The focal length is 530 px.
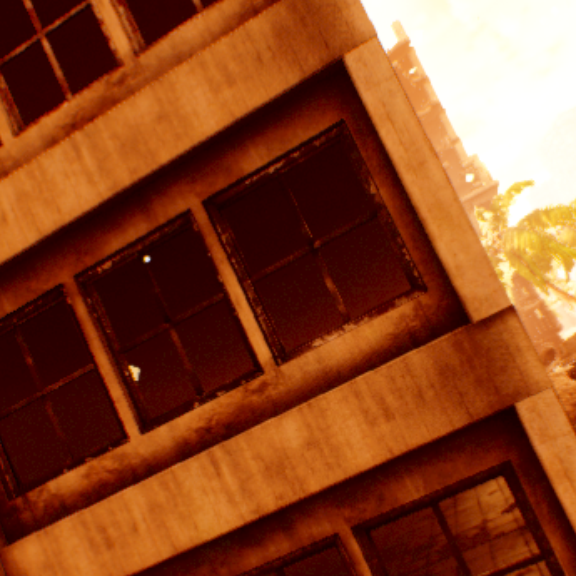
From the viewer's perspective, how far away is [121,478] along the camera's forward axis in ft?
15.4

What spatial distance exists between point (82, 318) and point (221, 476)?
6.38 feet

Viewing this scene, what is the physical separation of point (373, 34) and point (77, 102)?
2709 mm

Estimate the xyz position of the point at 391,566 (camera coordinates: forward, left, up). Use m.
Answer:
(9.09, -1.93, -5.19)

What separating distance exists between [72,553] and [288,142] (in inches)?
157

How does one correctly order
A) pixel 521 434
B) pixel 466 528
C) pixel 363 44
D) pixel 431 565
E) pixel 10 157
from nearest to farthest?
pixel 521 434, pixel 363 44, pixel 10 157, pixel 431 565, pixel 466 528

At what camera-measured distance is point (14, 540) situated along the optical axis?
4899 mm

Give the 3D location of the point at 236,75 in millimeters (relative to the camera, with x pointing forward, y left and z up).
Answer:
(4792, 388, 1672)

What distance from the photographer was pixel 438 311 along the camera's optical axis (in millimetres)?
4120

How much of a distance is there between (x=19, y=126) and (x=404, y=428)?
4.55m

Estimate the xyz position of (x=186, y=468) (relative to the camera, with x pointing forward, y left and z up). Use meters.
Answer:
(4.38, 0.84, -1.53)

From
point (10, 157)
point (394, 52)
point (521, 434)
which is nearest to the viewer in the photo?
point (521, 434)

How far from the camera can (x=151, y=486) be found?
4445 mm

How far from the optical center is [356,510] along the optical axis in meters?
4.04

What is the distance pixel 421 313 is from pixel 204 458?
214 cm

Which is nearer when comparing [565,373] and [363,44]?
[363,44]

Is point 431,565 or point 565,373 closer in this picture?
point 431,565

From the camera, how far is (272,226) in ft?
25.1

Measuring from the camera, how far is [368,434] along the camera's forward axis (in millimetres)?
3986

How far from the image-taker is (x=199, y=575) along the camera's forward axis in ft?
14.2

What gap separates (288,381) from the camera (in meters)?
4.38

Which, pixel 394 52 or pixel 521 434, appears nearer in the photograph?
pixel 521 434

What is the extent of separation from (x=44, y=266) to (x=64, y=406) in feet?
22.5
